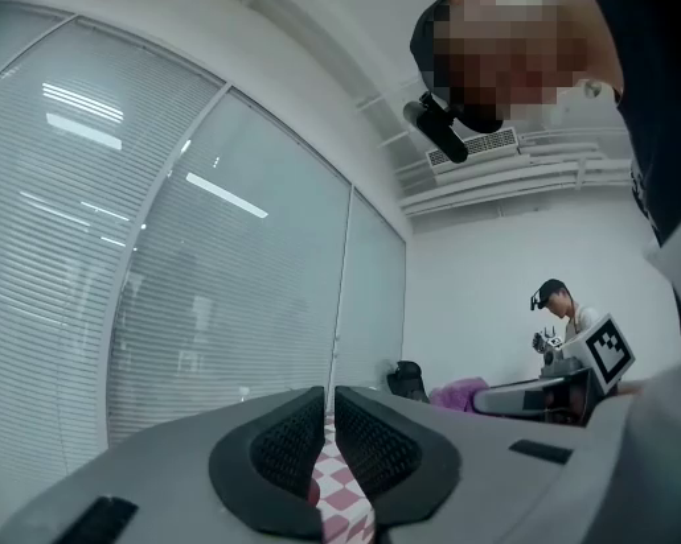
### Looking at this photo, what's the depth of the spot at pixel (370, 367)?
147.5 centimetres

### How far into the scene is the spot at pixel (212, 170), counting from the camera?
74.4 centimetres

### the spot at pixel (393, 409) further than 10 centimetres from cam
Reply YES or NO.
NO

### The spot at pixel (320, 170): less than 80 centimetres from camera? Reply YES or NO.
NO

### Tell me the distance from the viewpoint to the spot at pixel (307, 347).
103.2 centimetres

